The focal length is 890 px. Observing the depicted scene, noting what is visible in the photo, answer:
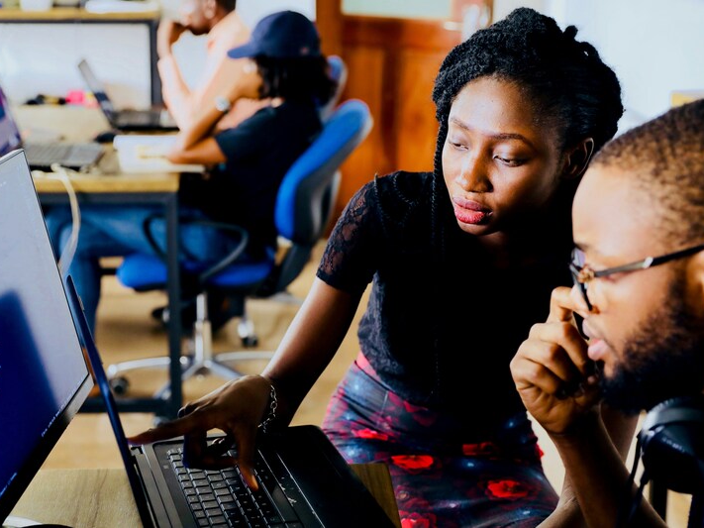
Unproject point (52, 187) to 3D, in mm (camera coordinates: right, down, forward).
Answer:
(-780, -199, 2341)

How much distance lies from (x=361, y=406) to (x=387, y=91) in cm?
283

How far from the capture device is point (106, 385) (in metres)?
0.82

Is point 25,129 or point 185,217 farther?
point 25,129

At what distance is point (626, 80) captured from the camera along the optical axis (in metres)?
3.00

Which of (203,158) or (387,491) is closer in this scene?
(387,491)

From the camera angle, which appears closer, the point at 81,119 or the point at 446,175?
the point at 446,175

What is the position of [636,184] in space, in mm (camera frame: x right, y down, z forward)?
(252, -70, 789)

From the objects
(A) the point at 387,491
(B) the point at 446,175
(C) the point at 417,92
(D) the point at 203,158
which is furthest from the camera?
(C) the point at 417,92

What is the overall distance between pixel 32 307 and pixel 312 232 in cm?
166

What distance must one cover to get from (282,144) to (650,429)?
187cm

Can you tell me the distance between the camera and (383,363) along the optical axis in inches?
55.6

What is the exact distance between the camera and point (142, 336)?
3220mm

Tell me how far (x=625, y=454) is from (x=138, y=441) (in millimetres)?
664

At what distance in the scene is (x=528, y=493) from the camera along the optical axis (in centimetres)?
127

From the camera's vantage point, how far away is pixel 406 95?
4.06 meters

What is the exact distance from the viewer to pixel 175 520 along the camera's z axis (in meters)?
0.92

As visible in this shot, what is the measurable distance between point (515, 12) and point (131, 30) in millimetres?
3069

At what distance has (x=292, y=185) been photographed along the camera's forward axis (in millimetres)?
2499

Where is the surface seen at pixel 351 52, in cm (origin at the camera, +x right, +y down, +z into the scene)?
(0, -96, 403)

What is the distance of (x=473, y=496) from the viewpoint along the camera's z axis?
1267 mm

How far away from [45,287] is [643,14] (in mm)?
2599

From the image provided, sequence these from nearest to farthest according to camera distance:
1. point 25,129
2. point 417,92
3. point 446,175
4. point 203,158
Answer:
point 446,175
point 203,158
point 25,129
point 417,92
